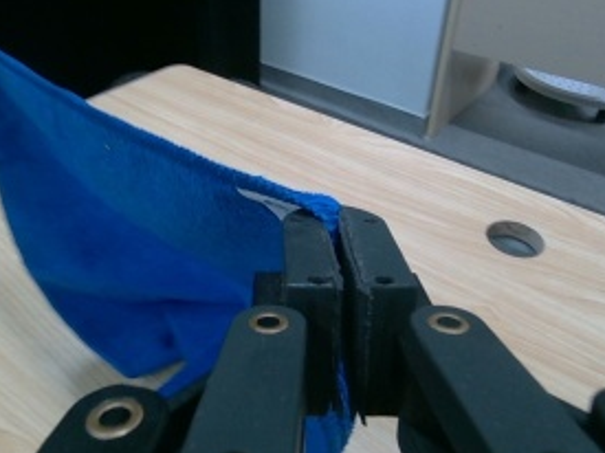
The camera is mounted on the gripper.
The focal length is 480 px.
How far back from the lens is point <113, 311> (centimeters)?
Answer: 29.4 centimeters
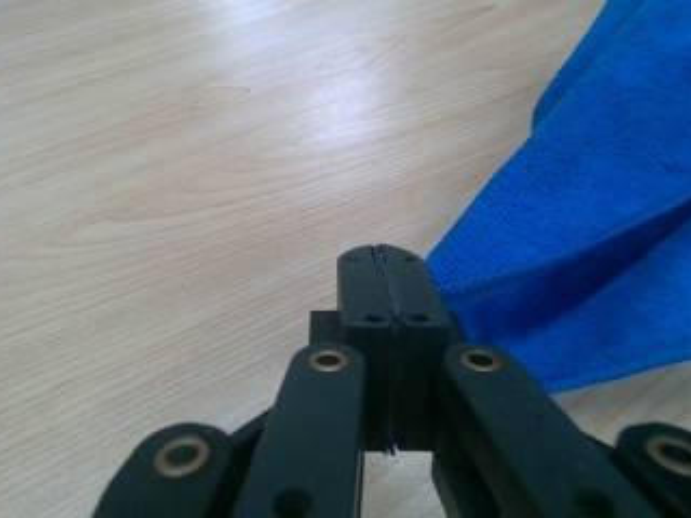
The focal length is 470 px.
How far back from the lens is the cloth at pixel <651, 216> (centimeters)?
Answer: 12.2 centimeters
